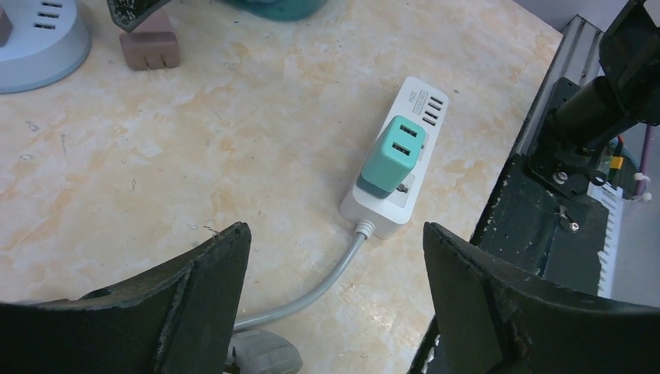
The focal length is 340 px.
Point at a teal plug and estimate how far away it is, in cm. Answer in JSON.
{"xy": [392, 156], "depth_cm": 21.2}
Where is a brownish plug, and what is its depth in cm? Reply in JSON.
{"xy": [149, 44], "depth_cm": 26.3}
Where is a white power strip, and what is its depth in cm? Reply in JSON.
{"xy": [420, 101], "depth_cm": 31.2}
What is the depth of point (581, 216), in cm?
33.6
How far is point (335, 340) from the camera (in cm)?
22.5
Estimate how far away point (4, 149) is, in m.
0.222
